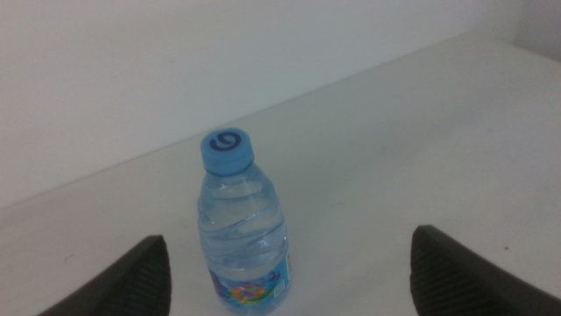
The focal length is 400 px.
The bottle: still ahead of the fingertips after they advance 0.2m in the direction they face? (yes/no) -> No.
Does the ray from the fingers go within 0.04m of the bottle? (yes/no) -> No.
